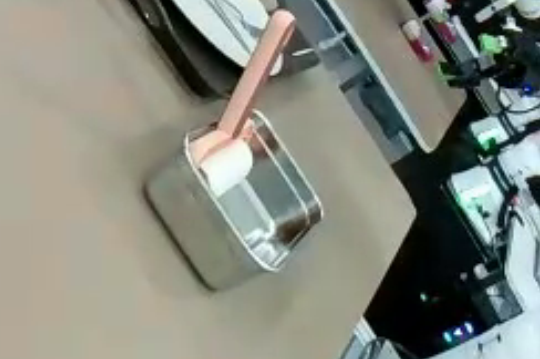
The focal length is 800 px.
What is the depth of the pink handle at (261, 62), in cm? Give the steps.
Physical size ≈ 10.7 cm
Opposite edges: (227, 133), (287, 11)
Size in the image = √((287 − 227)² + (133 − 11)²) = 136 px
Distance from the camera = focal length × physical size ÷ size in the image = 800 × 10.7 ÷ 136 = 62.9 cm
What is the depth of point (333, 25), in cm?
207.2
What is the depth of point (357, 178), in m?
1.031
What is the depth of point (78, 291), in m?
0.511
